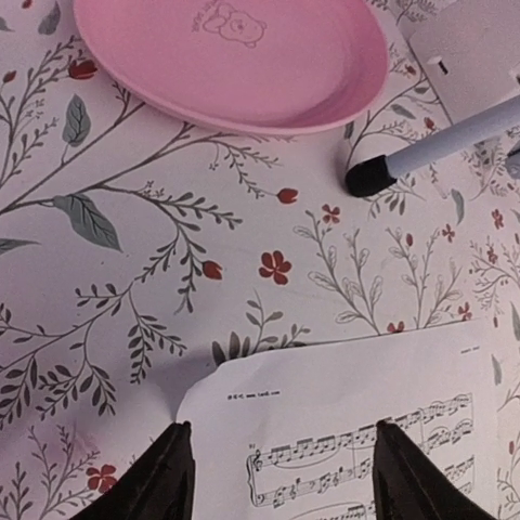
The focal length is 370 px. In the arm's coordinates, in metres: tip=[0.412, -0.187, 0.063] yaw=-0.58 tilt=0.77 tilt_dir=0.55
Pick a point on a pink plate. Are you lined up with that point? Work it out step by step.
Pink plate: pixel (277, 67)
Going straight down, the gripper lands at: (227, 405)
Offset right in the picture ~ 0.023 m
Offset up in the picture ~ 0.187 m
Picture right, in the arm's axes = (cos(yaw), sin(yaw)) = (cos(-0.58), sin(-0.58)) = (0.836, -0.548)
Picture up, in the arm's axes = (-sin(yaw), cos(yaw)) = (0.548, 0.836)
Move = offset right * picture right + offset up * picture up = 0.023 * (0.836, -0.548) + 0.187 * (0.548, 0.836) = (0.122, 0.144) m
New position = tip + move = (0.412, -0.187) + (0.122, 0.144) = (0.534, -0.043) m
Distance to move = sqrt(0.122**2 + 0.144**2) = 0.189 m
Lined up (within 0.02 m)? 0.189 >= 0.02, so no
